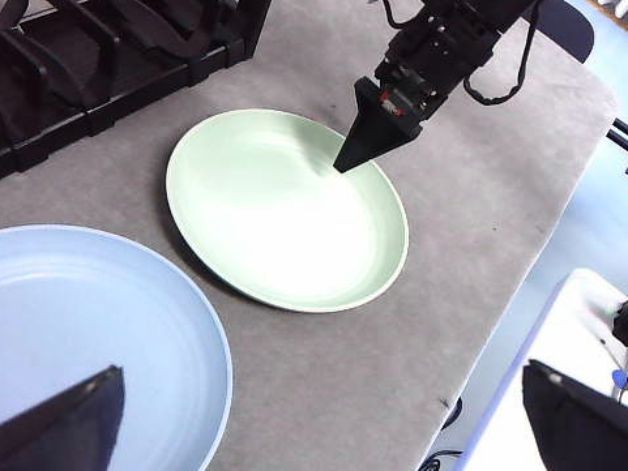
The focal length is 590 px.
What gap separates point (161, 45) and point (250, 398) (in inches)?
12.70

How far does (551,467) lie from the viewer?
0.383 feet

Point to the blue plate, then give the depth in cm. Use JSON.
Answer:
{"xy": [41, 367], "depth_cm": 35.0}

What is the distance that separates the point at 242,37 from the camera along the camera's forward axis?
56.4 cm

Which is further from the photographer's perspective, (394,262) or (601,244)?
(601,244)

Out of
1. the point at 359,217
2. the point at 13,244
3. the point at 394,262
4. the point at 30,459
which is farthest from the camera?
the point at 359,217

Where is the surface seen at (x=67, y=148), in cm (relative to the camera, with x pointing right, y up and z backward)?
(-18.4, 6.5, -45.2)

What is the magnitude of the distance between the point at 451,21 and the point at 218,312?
263 mm

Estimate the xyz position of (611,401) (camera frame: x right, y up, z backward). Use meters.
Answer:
(0.055, -0.030, -0.107)

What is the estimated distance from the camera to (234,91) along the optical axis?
0.556m

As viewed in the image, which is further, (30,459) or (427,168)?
(427,168)

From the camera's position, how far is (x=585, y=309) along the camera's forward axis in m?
0.547

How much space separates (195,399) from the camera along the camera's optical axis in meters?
0.360

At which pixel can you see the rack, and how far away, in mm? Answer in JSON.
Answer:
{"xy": [54, 54], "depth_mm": 487}

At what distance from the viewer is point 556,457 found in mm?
115

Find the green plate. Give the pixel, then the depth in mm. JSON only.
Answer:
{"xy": [283, 210], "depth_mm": 489}

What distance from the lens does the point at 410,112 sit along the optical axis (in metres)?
0.461

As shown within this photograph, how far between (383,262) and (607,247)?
5.642ft

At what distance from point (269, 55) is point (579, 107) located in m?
0.423

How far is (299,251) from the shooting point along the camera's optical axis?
0.471m
